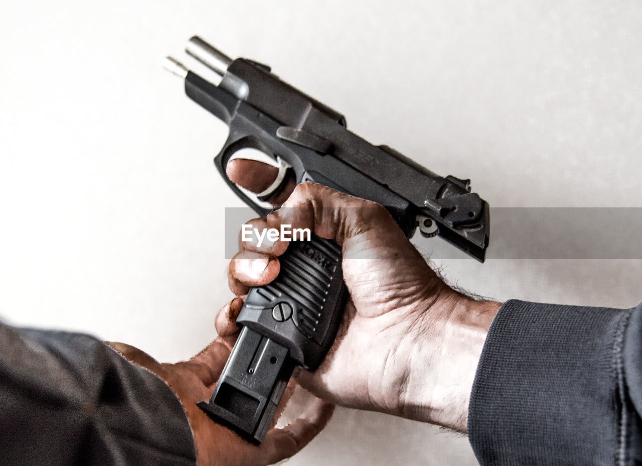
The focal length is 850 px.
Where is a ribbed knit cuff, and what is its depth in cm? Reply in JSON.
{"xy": [549, 386], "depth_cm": 46.0}
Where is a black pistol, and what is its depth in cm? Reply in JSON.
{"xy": [316, 261], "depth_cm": 53.1}
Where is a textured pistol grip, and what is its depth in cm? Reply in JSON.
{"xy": [300, 301], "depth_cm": 51.8}
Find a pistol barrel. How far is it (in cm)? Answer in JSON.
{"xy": [208, 55], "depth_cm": 58.1}
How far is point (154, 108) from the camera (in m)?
0.660
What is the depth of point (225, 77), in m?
0.568
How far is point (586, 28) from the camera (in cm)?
65.7
